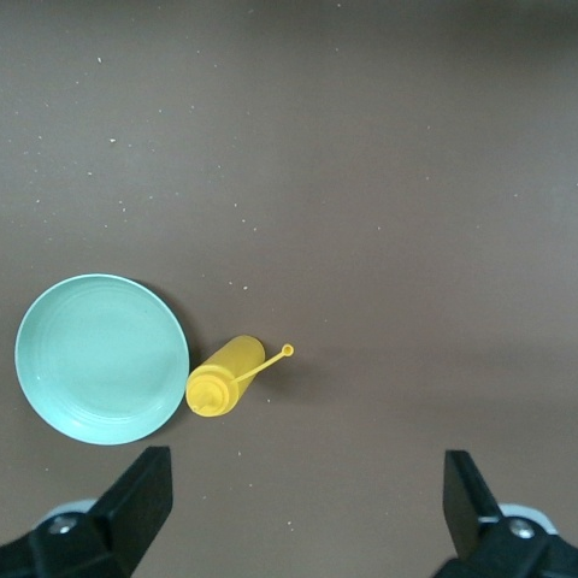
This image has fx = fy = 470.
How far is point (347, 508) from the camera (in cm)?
56.9
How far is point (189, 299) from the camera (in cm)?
54.3
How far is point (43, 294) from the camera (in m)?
0.51
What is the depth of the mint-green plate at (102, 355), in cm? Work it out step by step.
Actual size ≈ 19.6 cm
Edge pixels: (15, 358), (188, 358)
Size in the image = 188 − 15 = 173 px
Distance from the camera = focal length × actual size / size in the image = 470 × 19.6 / 173 = 53.2 cm
